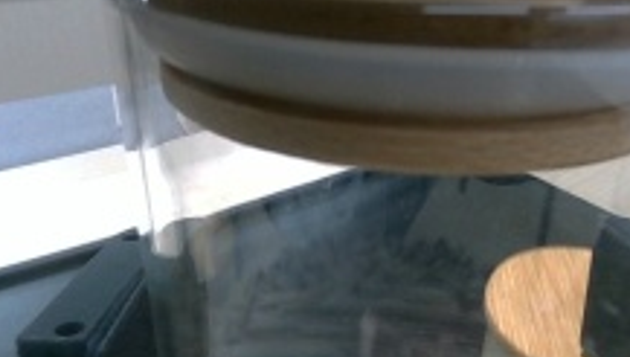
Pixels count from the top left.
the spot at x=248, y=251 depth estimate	58 millimeters
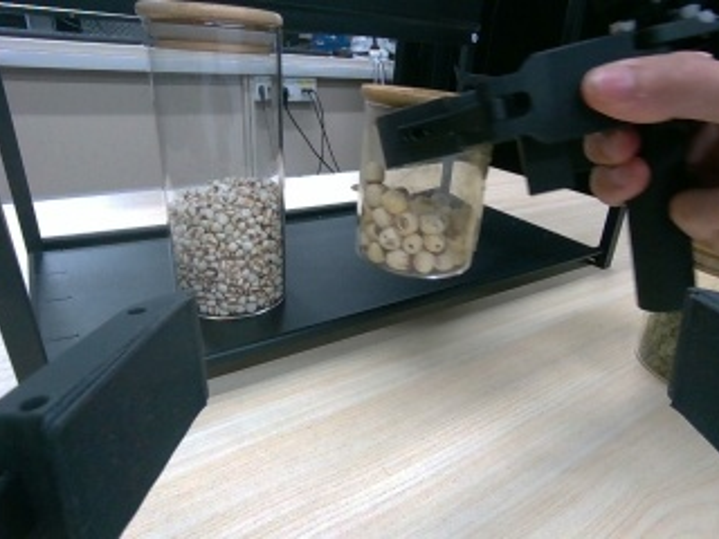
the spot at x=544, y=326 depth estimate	314 millimeters
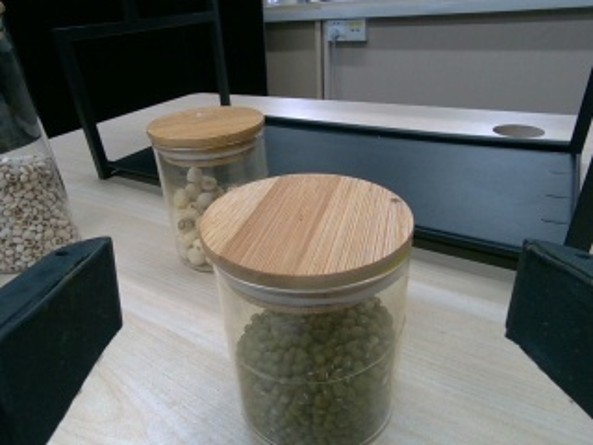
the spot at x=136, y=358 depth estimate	199 millimeters
